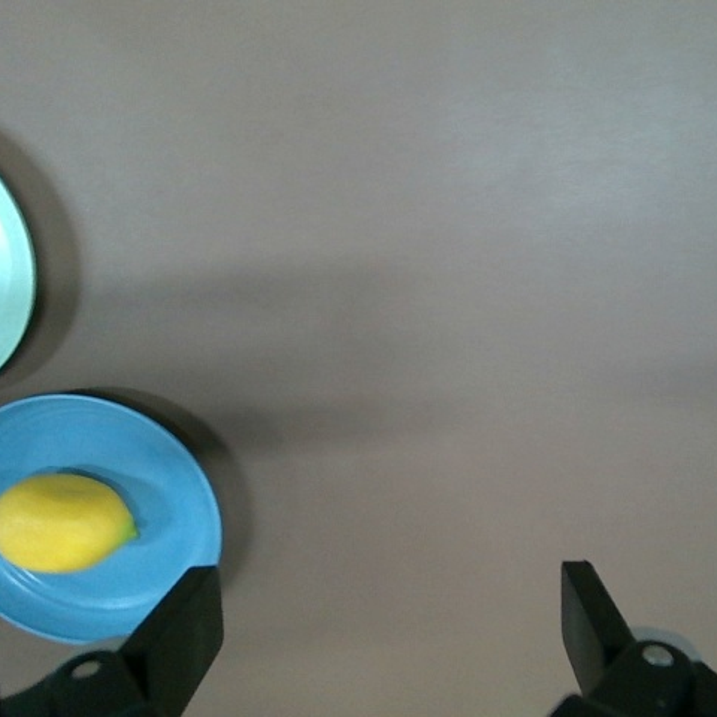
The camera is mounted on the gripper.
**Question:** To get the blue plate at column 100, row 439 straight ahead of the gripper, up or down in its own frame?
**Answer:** down

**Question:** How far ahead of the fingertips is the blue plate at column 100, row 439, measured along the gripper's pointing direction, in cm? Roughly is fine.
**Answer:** 25 cm

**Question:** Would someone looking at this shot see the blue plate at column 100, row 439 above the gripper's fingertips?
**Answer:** yes

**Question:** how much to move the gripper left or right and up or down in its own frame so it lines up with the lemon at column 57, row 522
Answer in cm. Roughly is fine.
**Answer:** left 23 cm; down 7 cm

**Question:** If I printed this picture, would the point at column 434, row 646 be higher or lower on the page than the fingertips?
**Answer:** lower

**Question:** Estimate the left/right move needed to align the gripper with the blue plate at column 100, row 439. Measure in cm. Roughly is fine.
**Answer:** left 23 cm

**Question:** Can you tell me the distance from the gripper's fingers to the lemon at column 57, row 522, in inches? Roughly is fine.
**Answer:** 13 in

